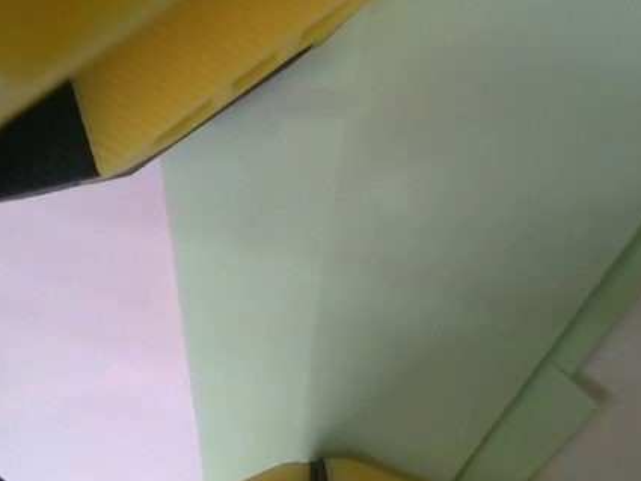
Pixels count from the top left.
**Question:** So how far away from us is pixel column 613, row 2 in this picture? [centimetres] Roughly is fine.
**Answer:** 7 centimetres.

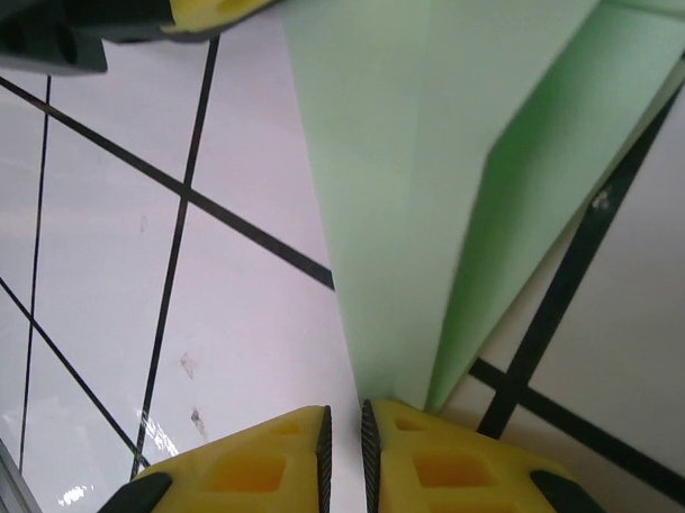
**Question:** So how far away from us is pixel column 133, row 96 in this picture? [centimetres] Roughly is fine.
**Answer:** 14 centimetres.

